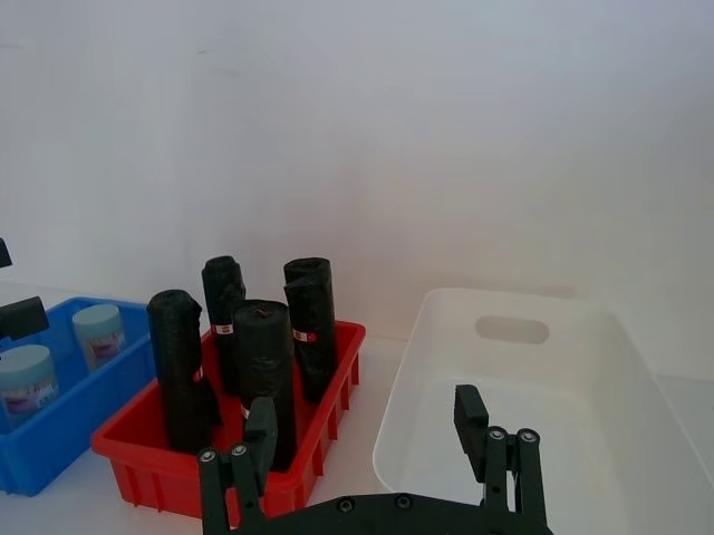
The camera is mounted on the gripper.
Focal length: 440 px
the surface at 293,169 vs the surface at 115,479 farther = the surface at 293,169
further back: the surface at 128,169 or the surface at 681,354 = the surface at 128,169
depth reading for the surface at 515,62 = 0.450 meters
